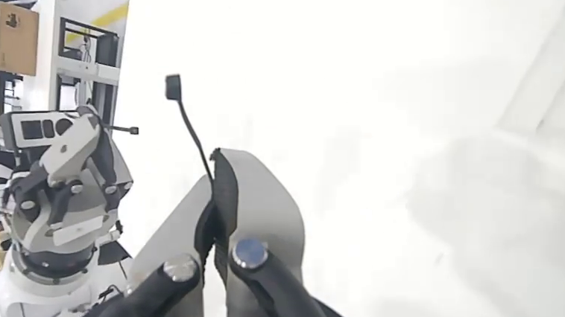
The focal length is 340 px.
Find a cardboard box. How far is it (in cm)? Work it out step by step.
Position in the image: (13, 24)
Edge pixels: (13, 73), (16, 5)
Size in pixels = √((16 − 13)² + (73 − 5)²) = 68 px
True size ≈ 28.1 cm
Distance = focal length × true size / size in pixels = 340 × 28.1 / 68 = 140.5 cm
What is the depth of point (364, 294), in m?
0.23
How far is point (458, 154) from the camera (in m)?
0.18
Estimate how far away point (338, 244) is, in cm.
24.5
